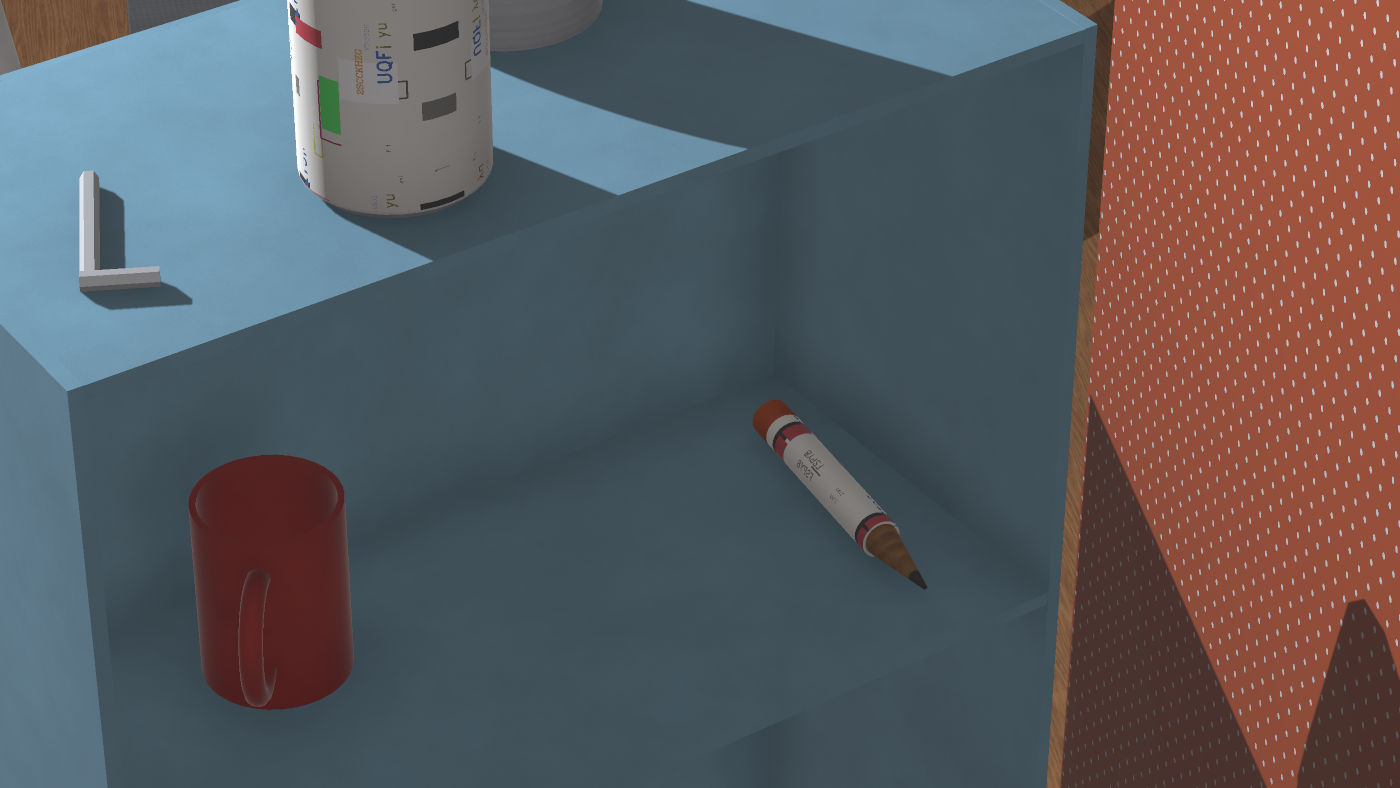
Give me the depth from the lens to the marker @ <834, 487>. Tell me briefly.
Roughly 1.84 m.
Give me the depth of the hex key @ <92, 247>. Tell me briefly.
Roughly 1.49 m.
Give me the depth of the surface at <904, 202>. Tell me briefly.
Roughly 1.80 m.
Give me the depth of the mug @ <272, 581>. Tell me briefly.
Roughly 1.70 m.
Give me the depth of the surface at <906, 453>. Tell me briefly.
Roughly 1.87 m.
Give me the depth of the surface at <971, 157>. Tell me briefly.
Roughly 1.74 m.
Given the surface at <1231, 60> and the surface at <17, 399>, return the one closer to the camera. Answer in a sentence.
The surface at <17, 399> is nearer.
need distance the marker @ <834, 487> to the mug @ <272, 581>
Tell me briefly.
Close to 0.28 m.
